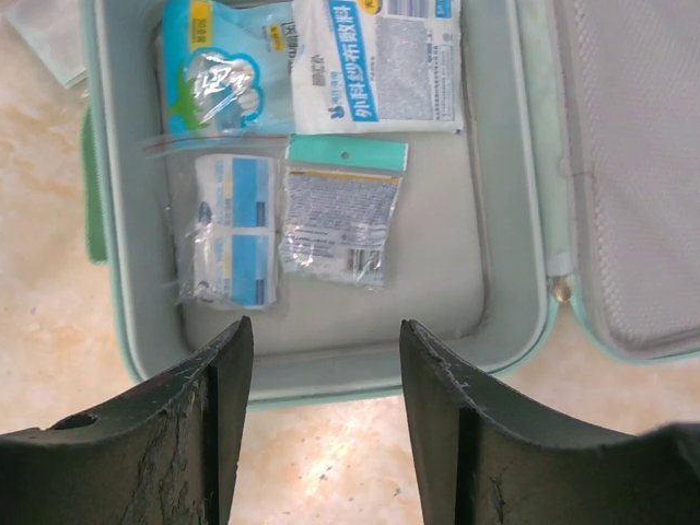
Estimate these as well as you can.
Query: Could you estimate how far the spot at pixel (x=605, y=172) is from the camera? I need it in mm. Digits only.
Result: 248
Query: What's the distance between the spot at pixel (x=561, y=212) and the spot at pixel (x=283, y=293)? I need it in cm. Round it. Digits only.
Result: 17
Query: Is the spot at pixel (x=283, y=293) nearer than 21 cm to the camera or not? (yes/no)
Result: no
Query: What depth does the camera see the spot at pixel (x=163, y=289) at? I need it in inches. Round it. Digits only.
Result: 11
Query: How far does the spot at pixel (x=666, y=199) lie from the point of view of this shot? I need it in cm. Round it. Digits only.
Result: 27
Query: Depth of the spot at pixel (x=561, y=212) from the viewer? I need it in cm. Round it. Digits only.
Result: 25
